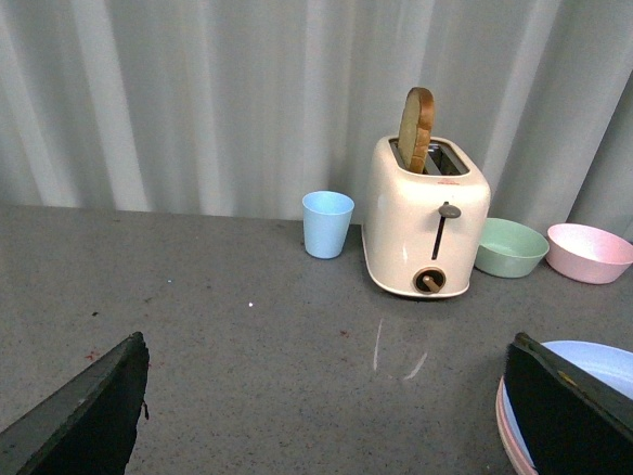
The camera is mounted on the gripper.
> 7 centimetres forward along the gripper axis — would that still leave it short of the pink plate near (520, 460)?
Yes.
> My fingers vs the pink plate near (520, 460): how far apart, left to right? Measure in cm.
Right 18.5 centimetres.
